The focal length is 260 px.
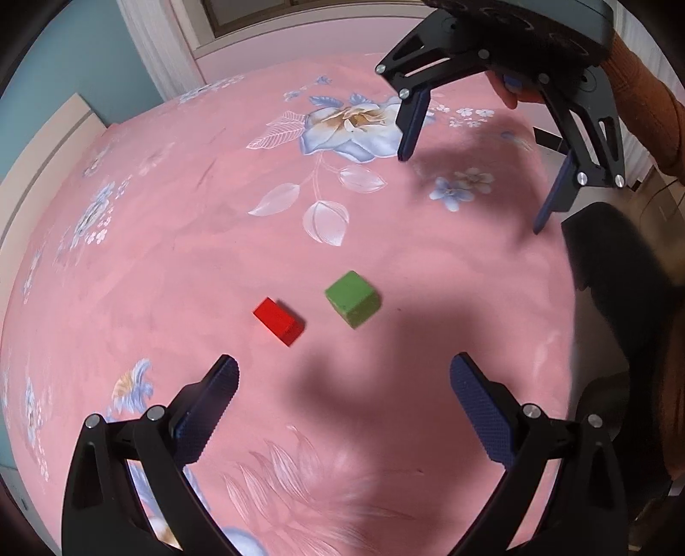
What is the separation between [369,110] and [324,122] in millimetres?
76

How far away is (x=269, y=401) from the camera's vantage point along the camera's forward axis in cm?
18.9

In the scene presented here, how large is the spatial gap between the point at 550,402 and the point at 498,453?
13.2 centimetres

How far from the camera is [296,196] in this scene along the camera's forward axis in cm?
27.8

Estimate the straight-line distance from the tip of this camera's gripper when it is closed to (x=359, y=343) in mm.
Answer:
71

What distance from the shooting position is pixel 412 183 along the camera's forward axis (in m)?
0.253

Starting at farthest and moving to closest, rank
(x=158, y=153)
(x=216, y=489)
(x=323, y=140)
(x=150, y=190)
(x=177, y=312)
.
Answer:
1. (x=158, y=153)
2. (x=150, y=190)
3. (x=323, y=140)
4. (x=177, y=312)
5. (x=216, y=489)

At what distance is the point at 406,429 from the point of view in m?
0.159

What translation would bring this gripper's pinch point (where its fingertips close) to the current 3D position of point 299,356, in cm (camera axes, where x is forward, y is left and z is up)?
(7.3, 3.7, -2.3)

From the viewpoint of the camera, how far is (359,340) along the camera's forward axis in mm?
200

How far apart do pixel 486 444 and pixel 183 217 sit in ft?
1.287

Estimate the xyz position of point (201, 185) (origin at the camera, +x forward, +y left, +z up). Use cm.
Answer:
(32.9, 21.4, 14.7)

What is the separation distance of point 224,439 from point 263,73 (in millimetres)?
858

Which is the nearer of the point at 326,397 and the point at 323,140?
the point at 326,397

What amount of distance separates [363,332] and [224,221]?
212mm

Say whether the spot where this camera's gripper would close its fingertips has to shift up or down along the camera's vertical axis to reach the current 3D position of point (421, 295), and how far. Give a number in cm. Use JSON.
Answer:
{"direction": "up", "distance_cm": 2.6}

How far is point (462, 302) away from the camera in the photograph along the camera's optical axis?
0.188 metres

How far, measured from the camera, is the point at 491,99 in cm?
33.1

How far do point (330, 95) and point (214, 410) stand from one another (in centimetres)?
50.4

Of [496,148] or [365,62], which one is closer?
[496,148]

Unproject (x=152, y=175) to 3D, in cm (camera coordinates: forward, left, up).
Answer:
(39.6, 39.6, 22.3)

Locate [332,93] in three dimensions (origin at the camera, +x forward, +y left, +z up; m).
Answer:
(0.396, 0.025, 0.357)

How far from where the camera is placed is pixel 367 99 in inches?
14.61

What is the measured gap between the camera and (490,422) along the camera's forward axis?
0.070 metres

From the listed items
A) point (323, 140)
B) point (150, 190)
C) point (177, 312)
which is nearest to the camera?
point (177, 312)

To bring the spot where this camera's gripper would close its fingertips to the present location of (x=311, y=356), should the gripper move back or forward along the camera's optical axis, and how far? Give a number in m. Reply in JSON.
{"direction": "forward", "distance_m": 0.071}
